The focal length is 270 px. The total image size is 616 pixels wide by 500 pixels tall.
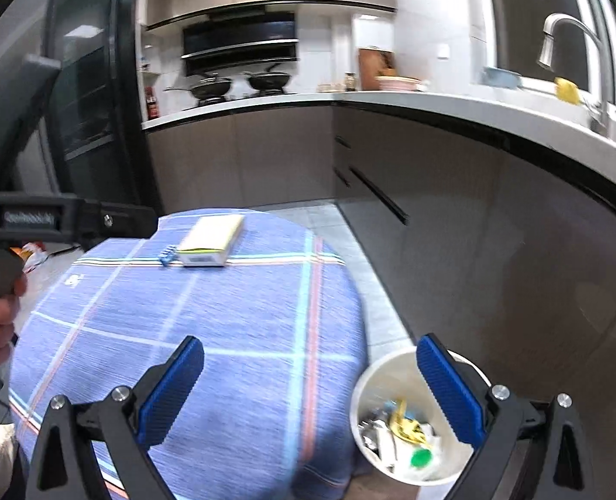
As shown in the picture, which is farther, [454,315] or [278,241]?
[454,315]

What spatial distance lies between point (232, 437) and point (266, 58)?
219.8 centimetres

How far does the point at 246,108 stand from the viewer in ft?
4.78

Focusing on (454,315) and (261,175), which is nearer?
(454,315)

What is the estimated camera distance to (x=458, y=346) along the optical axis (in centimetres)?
57.5

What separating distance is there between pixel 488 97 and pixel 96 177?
220.5 centimetres

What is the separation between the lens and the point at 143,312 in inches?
11.11

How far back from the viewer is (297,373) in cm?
21.3

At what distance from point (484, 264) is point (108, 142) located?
201.3 cm

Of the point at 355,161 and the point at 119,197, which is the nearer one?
the point at 355,161

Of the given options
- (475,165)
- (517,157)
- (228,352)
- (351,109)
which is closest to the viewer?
(228,352)

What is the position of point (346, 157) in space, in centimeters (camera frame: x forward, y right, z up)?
(143.2, 21.4, 52.8)

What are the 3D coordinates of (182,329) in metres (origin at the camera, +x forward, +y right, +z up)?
(0.260, -0.139, -0.087)

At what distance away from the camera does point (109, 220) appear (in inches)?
4.27

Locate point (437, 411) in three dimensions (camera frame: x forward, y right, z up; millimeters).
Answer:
(365, 232, -285)

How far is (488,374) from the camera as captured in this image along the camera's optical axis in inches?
17.62

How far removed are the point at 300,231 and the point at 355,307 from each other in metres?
0.18

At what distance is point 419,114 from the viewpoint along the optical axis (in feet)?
2.04

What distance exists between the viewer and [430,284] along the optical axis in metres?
0.71

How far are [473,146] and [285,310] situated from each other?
493 millimetres

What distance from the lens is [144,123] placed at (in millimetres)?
1353

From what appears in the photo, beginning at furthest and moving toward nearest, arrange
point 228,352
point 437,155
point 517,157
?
point 437,155 → point 517,157 → point 228,352

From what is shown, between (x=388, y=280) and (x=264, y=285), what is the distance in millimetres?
840
